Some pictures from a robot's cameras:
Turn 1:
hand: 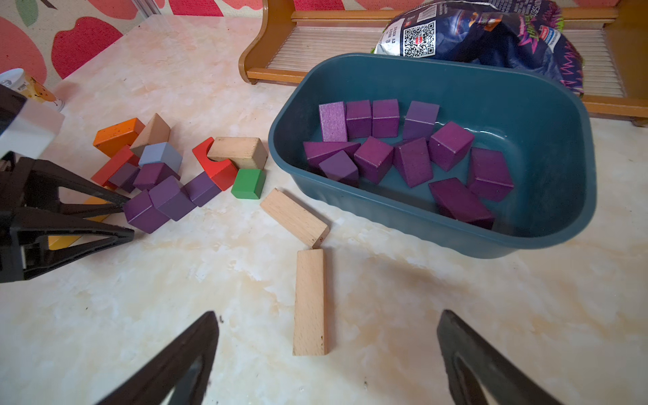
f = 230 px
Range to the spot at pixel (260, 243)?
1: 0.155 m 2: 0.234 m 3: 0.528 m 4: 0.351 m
2: 0.234 m
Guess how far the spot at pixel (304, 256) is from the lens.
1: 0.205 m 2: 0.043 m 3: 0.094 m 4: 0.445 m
1: 0.205 m
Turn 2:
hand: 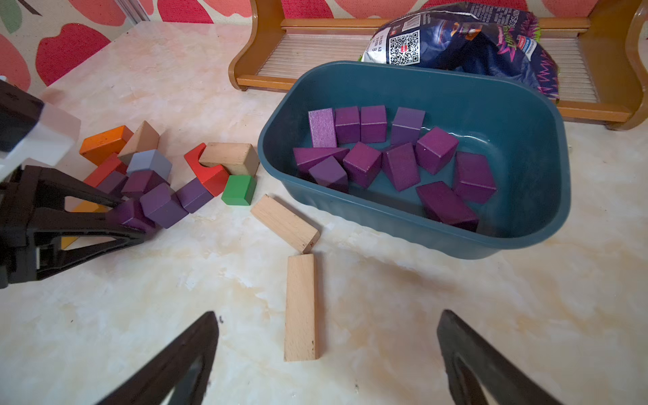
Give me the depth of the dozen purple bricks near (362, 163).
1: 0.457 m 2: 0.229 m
2: 0.229 m
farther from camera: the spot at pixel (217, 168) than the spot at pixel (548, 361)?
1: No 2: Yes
2: Yes
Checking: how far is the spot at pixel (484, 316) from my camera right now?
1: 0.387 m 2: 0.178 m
2: 0.178 m
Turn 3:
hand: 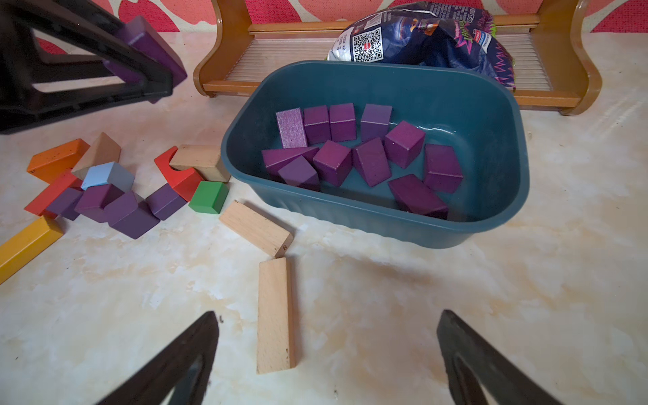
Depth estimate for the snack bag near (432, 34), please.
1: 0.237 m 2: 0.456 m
1: 0.237 m
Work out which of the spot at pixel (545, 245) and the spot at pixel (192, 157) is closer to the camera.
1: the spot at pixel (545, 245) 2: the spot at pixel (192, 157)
1: the spot at pixel (545, 245)
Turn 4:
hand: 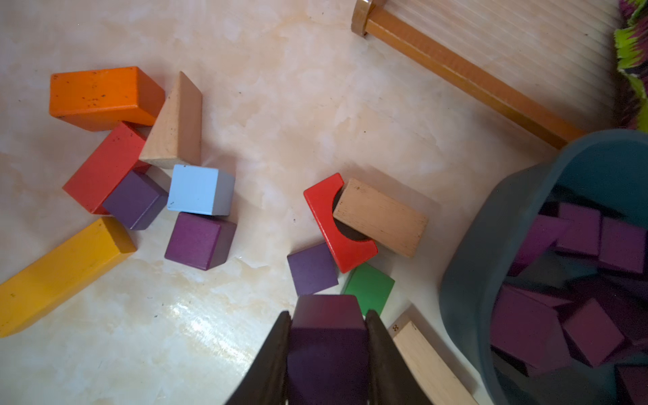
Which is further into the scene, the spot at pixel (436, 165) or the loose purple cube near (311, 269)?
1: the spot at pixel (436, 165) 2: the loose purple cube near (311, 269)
1: the spot at pixel (436, 165)
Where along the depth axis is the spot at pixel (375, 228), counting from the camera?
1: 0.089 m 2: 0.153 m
2: 0.153 m
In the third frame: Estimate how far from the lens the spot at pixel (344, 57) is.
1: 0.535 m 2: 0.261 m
2: 0.261 m
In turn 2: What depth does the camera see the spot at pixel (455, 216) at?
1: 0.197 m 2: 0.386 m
1: 0.197 m
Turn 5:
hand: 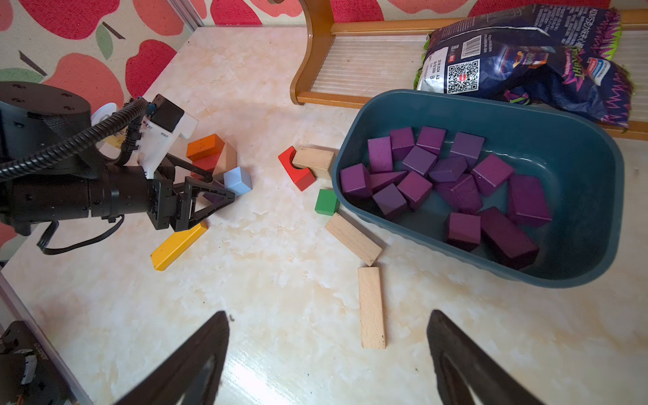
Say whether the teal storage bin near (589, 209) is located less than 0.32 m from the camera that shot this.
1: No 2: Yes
2: Yes
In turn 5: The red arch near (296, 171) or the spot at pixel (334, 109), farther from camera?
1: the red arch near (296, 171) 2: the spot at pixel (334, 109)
2: the spot at pixel (334, 109)
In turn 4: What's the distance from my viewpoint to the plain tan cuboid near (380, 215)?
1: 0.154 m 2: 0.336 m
1: 0.154 m
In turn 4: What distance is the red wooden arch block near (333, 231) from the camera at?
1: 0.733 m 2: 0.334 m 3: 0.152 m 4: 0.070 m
3: 0.152 m
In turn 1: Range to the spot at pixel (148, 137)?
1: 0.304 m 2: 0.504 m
1: 0.304 m
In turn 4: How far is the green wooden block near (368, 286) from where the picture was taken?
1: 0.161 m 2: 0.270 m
1: 0.161 m
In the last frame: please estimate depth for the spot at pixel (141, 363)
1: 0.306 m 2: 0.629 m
1: 0.306 m
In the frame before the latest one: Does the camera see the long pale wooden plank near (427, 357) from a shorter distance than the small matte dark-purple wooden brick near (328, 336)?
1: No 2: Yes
1: No
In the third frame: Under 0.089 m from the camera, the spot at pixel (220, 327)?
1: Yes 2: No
2: No
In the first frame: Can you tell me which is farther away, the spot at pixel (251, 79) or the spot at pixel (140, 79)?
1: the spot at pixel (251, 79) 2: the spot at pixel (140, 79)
2: the spot at pixel (140, 79)
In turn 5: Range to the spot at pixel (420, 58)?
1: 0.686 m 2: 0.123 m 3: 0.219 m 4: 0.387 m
4: 0.387 m
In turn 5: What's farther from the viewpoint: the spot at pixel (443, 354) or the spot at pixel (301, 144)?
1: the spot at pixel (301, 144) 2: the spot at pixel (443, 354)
1: the spot at pixel (301, 144)
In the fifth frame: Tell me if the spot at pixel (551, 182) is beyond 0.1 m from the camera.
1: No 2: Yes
2: Yes
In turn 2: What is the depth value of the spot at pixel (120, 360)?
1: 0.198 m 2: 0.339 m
1: 0.198 m
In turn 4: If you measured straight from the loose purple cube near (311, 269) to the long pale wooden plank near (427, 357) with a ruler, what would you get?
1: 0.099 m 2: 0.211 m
1: 0.099 m
